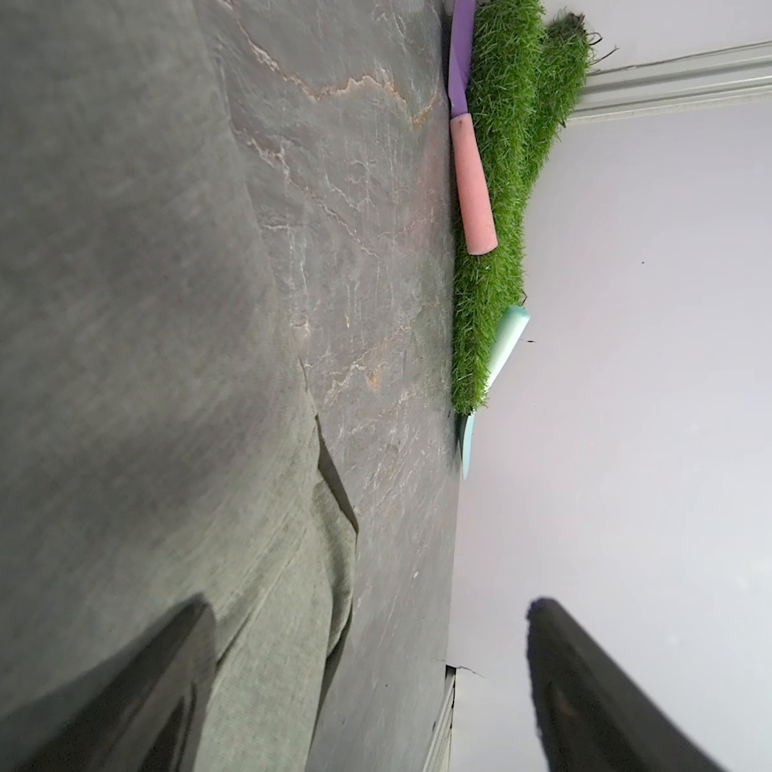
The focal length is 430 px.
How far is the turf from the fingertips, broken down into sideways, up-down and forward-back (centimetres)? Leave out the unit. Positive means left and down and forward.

[-13.9, -14.9, 35.9]

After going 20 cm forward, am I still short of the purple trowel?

yes

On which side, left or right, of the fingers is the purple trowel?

right

